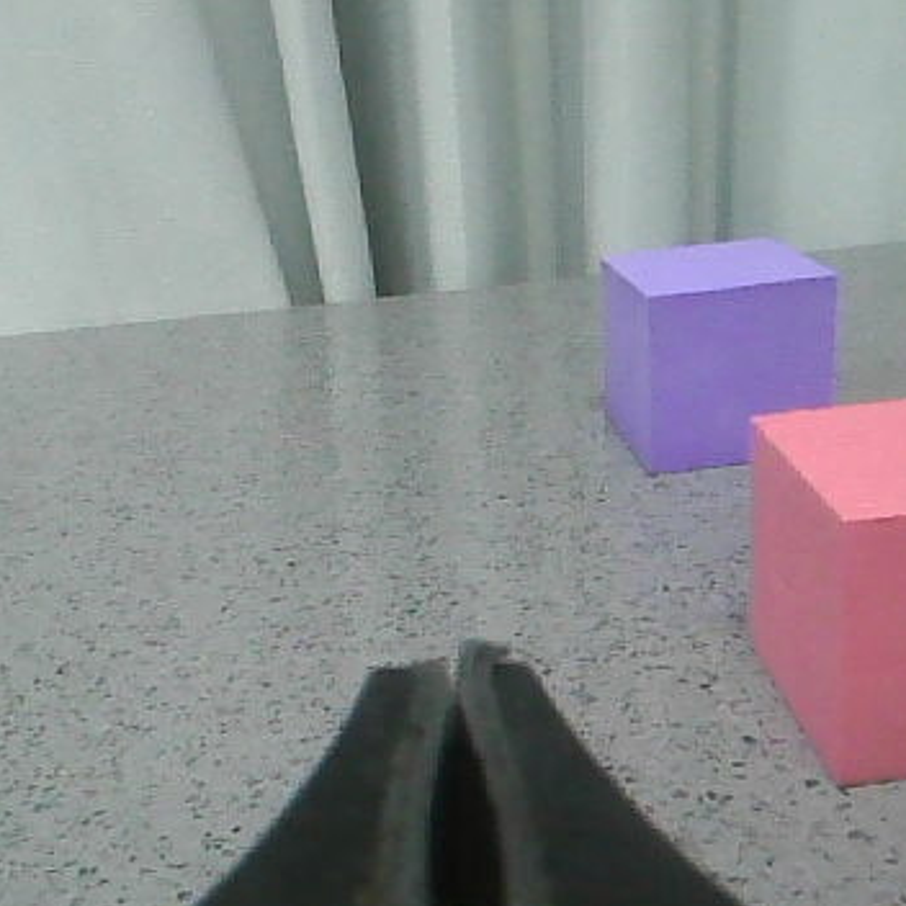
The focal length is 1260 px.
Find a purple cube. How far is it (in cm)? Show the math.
Position in the image: (721, 325)
Endpoints: (607, 359), (836, 352)
Apparent size = √((836 - 607)² + (359 - 352)²) = 229 px
True size ≈ 7.6 cm
Depth = focal length · true size / apparent size = 1260 · 7.6 / 229 = 41.8 cm
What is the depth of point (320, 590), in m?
0.35
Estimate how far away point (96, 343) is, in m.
0.61
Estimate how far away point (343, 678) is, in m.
0.31
